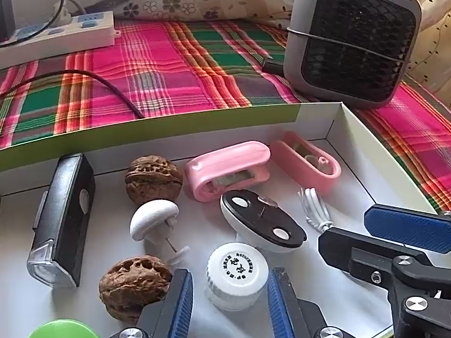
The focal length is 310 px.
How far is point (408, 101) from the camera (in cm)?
32.7
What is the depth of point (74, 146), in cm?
15.1
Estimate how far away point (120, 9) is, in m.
0.353
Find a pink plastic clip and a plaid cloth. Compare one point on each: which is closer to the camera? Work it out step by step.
Pink plastic clip: pixel (235, 166), depth ≈ 16.1 cm
Plaid cloth: pixel (167, 63), depth ≈ 28.3 cm
Comparison: 16.1 < 28.3
Answer: pink plastic clip
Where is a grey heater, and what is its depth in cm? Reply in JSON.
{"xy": [353, 27], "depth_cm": 21.3}
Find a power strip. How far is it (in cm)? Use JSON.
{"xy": [92, 30], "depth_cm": 28.0}
